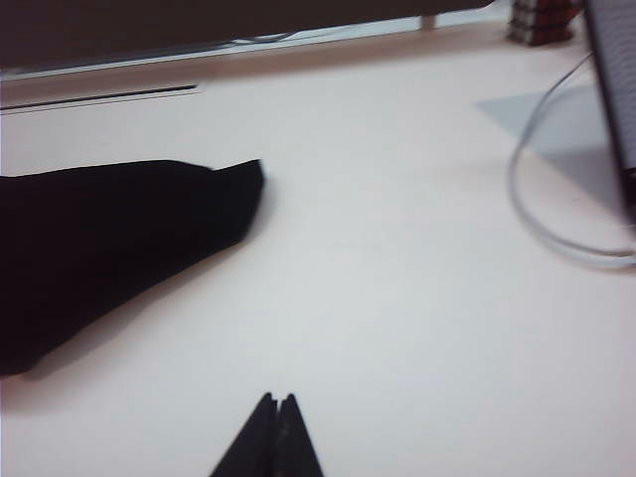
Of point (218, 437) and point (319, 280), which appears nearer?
point (218, 437)

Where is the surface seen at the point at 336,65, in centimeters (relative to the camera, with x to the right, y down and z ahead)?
(1.7, -23.3, 61.3)

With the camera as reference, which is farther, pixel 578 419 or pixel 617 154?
pixel 617 154

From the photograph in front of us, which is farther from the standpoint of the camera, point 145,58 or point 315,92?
point 145,58

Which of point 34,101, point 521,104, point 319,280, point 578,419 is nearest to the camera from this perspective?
point 578,419

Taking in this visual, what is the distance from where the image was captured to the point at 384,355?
0.798ft

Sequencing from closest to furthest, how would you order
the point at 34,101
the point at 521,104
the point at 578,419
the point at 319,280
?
the point at 578,419, the point at 319,280, the point at 521,104, the point at 34,101

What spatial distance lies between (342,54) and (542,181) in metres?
0.390

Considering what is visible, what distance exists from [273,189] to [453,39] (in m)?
0.418

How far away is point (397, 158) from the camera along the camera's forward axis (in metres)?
0.404

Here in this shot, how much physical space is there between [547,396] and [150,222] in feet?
0.922

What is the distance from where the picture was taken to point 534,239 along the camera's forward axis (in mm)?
302

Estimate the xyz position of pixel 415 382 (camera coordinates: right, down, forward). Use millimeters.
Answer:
(47, 73, 229)

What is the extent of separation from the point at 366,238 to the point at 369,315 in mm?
73

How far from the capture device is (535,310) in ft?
0.841

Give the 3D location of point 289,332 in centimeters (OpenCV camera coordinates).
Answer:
(-2.0, 5.5, 26.2)

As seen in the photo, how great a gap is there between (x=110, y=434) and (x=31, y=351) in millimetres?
78

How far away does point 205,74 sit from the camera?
0.642m

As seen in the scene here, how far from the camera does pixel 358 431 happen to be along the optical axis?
0.696 ft

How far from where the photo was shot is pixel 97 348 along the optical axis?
26.8cm

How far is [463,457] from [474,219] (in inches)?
6.86

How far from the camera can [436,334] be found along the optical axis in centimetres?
25.0

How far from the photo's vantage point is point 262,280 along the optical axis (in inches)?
11.74
